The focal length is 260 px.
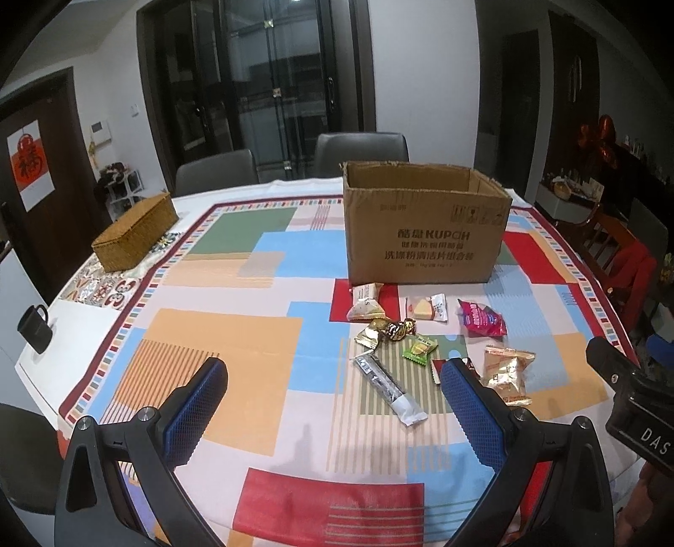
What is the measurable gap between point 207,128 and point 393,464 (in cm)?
200.6

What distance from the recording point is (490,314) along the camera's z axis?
0.947 ft

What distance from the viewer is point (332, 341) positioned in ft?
1.051

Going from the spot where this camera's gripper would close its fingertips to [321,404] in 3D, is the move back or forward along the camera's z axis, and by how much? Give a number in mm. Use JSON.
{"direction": "forward", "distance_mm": 128}

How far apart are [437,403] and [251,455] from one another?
8.07 inches

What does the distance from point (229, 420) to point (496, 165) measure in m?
3.904

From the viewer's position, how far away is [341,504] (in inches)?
6.88

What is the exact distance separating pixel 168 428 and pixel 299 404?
21.8 cm

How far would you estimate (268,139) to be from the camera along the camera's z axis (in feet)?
4.757

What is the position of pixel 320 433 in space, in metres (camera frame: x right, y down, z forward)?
(-0.014, 0.150, 0.234)

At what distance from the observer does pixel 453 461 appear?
193mm

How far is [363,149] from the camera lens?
0.914m

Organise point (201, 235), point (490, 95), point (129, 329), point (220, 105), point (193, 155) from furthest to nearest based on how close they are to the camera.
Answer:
1. point (490, 95)
2. point (193, 155)
3. point (220, 105)
4. point (201, 235)
5. point (129, 329)

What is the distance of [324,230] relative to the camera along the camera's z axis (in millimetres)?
524

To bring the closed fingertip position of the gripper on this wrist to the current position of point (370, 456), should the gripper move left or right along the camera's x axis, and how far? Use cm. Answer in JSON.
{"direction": "right", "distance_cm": 3.5}

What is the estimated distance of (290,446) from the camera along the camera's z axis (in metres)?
0.224

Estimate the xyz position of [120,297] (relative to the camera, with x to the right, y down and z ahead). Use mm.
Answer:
(-465, 25, 423)

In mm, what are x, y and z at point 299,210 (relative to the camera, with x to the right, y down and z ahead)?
(-85, -184, 610)

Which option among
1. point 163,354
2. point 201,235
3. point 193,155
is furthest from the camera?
point 193,155

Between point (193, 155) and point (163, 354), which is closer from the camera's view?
point (163, 354)

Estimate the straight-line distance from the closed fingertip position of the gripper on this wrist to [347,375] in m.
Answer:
0.167

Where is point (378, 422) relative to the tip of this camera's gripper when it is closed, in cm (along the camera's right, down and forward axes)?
(4.6, 10.6, 10.7)

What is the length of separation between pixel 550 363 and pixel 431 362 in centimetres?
18.5

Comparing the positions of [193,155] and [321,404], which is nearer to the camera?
[321,404]

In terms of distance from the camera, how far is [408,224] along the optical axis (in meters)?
0.316

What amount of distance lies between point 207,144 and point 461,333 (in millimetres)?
1951

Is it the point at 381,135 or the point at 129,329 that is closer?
the point at 129,329
